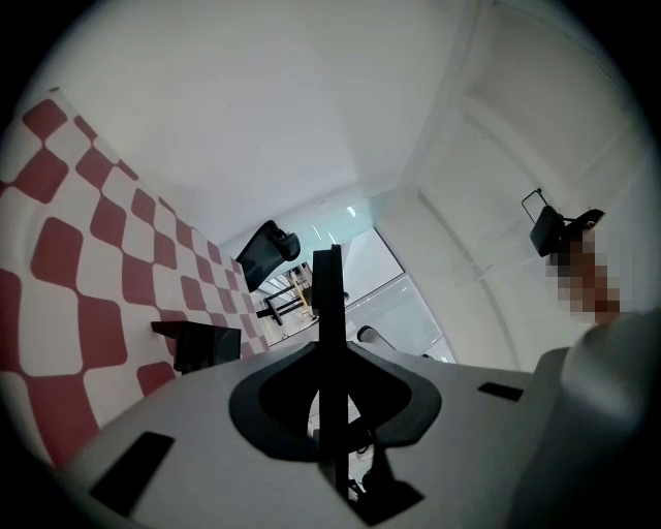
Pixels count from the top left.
Tell me the distance from the viewpoint to the low black box seen at (196, 347). A rough figure will do. Tell me briefly.
About 156 mm.
Between the low black box seen at (196, 347) and pixel (223, 226), what's the distance? A rough figure will do. Tell me briefly.
roughly 1207 mm
Which lies at the greater depth: pixel (453, 239) or pixel (322, 170)? Tell me briefly.
Pixel (453, 239) is further.
What depth would a depth sensor at the camera report for pixel (223, 226)? A rough figure will do. Tell me briefly.
Depth: 1067 mm.
Taking 2000 mm as the threshold, is pixel (293, 322) beyond it from the camera?
yes
what's the real distance pixel (360, 150) to pixel (336, 123)
A rough figure will do. Tell me briefly.
Roughly 357 mm.
Out of pixel (336, 123) and pixel (360, 150), which one is the farther away? Tell me briefly.
The more distant is pixel (360, 150).
